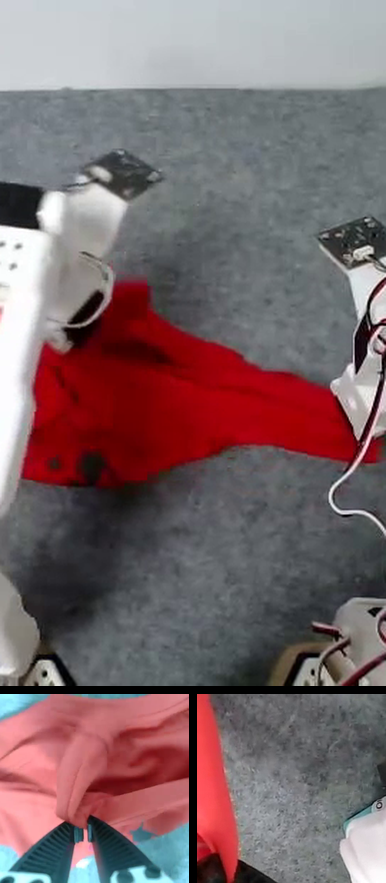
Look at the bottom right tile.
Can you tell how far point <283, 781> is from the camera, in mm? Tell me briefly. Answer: The distance between the lens and point <283, 781> is 194 mm.
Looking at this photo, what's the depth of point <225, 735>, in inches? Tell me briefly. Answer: The camera sees point <225, 735> at a depth of 7.2 in.
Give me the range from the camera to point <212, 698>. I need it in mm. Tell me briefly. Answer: The range from the camera to point <212, 698> is 176 mm.
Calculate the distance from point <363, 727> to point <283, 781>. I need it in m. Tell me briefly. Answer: Taking depth into account, point <363, 727> and point <283, 781> are 0.047 m apart.
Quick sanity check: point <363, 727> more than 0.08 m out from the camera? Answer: yes
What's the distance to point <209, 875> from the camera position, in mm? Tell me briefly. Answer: The depth of point <209, 875> is 119 mm.
